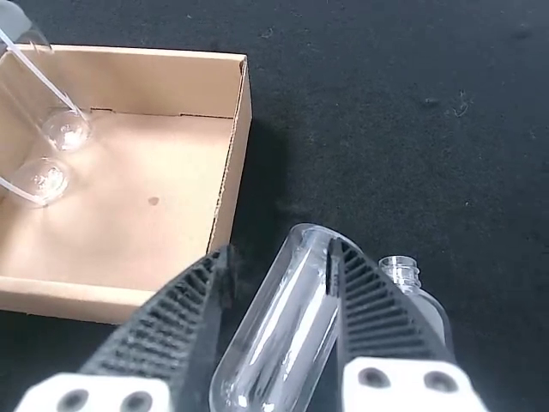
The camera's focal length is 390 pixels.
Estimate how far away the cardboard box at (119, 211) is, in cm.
21.4
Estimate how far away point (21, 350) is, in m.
0.195
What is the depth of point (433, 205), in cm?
23.1
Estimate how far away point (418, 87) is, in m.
0.279
